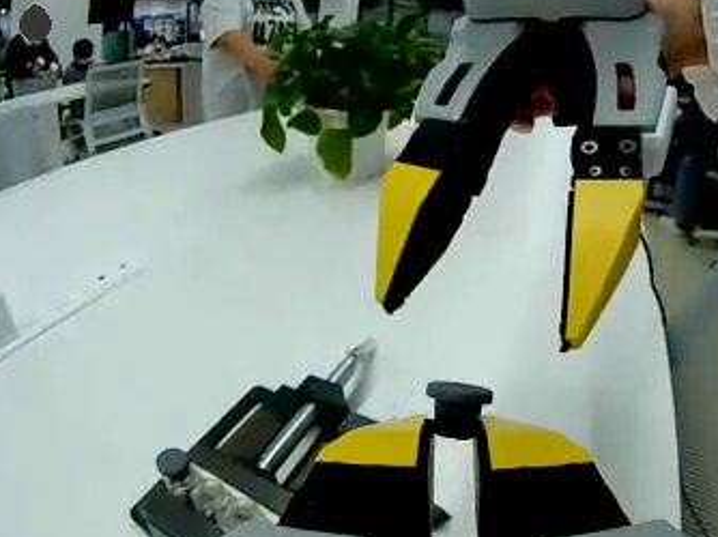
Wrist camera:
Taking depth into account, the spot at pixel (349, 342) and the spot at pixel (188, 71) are 494 centimetres apart.
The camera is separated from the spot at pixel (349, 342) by 41 centimetres.
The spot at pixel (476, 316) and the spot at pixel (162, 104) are 497 centimetres apart.
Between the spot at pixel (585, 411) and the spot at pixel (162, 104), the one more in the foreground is the spot at pixel (585, 411).
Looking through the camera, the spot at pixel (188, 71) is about 442 centimetres away.
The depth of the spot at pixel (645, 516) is 22 centimetres.
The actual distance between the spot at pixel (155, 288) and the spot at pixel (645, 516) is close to 51 centimetres.
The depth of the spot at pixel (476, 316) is 44 centimetres.
